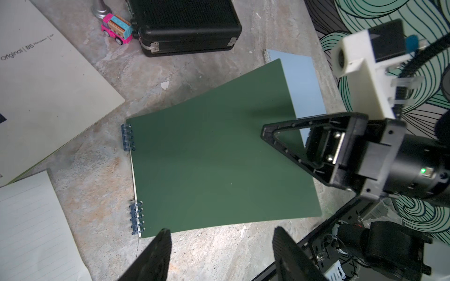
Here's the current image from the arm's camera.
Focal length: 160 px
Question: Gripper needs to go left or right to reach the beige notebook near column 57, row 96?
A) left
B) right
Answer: A

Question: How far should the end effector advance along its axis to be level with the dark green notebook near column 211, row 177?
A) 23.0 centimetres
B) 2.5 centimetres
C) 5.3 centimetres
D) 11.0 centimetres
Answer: D

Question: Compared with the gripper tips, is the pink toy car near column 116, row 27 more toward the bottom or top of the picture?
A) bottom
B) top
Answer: B

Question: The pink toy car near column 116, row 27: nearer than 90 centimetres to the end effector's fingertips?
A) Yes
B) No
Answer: A

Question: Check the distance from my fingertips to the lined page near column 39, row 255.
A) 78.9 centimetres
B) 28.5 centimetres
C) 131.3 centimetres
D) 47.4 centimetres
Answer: B

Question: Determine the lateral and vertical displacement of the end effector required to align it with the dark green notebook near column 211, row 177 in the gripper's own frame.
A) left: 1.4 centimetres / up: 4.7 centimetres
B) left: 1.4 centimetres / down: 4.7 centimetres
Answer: B

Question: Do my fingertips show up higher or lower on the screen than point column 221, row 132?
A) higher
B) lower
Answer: B

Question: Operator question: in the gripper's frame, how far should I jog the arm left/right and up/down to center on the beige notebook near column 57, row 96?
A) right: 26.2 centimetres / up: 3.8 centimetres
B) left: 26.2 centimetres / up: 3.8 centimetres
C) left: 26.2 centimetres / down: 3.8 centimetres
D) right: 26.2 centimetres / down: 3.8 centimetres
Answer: B

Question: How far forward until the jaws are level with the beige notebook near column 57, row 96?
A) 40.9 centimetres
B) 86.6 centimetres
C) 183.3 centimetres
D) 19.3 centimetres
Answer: D

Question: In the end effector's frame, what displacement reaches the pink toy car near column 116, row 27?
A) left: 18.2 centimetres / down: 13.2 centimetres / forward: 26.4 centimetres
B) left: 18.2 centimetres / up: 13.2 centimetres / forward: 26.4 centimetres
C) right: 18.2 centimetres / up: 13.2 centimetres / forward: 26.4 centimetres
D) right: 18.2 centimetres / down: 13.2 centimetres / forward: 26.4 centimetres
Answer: B

